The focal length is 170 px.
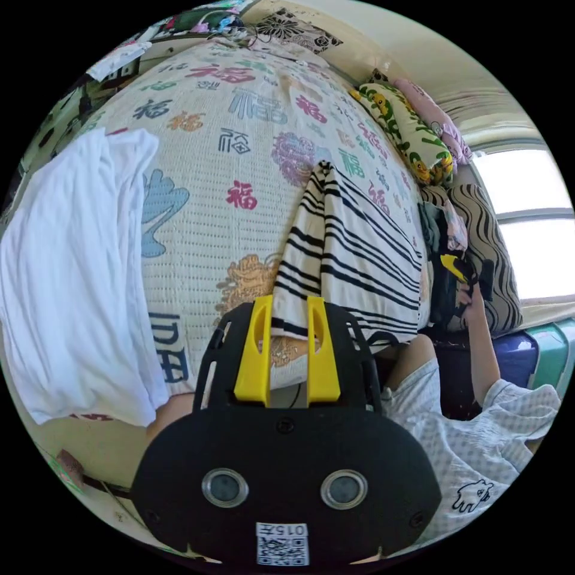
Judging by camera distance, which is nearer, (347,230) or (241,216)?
(241,216)

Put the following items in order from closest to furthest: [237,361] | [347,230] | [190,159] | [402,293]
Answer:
[237,361], [190,159], [347,230], [402,293]

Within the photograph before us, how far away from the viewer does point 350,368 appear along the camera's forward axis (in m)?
0.07

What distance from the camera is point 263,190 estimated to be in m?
0.23

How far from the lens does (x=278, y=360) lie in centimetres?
23.4

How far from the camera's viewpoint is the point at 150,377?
0.421 feet

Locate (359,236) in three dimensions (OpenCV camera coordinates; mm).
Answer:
(141, -116, 315)

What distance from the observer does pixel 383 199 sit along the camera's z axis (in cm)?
43.1

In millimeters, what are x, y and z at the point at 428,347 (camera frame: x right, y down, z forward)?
(519, 204, 487)

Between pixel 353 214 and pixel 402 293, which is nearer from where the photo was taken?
pixel 353 214

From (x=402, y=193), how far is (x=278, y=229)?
0.70 metres

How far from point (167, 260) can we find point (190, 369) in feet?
0.42

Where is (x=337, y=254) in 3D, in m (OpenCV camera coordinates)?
(0.078, -0.065, 0.270)

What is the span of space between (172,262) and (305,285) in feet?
0.60

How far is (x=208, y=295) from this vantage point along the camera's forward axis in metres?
0.18

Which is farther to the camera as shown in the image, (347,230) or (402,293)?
(402,293)

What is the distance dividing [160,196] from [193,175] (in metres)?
0.05

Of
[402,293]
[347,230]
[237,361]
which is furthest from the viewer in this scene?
[402,293]

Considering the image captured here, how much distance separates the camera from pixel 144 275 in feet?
0.48

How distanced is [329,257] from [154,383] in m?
0.29

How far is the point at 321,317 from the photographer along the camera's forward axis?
0.327 ft

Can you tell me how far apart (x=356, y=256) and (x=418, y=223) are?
0.68 meters

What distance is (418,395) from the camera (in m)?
0.35
